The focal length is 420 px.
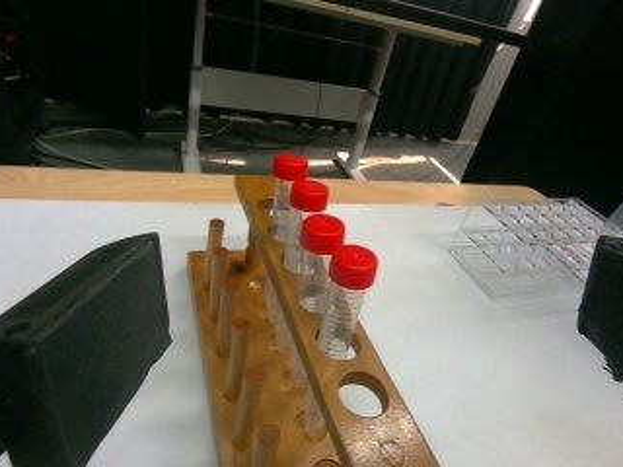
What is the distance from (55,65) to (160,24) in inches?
19.13

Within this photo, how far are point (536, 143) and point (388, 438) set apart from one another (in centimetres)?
155.7

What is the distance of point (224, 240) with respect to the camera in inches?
15.54

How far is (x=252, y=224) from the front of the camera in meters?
0.281

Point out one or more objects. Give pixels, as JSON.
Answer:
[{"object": "clear plastic grid rack", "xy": [532, 246]}, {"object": "wooden rack", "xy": [310, 390]}]

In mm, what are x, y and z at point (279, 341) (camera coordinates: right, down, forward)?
(-21, 71, 279)

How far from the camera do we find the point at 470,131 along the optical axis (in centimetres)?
286.2

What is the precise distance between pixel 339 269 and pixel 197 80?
159.0 cm

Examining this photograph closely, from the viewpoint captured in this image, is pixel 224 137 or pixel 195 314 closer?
pixel 195 314

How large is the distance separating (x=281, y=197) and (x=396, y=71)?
2308mm

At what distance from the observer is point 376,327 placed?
34.0cm

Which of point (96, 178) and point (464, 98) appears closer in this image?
point (96, 178)

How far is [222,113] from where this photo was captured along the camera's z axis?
2218 millimetres

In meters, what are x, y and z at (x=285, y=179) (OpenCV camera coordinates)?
(-0.015, -0.031, 0.249)

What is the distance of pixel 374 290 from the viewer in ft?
1.241

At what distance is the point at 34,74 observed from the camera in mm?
1675

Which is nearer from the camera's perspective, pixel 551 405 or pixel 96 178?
pixel 551 405

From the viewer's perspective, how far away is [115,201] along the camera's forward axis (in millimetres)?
440
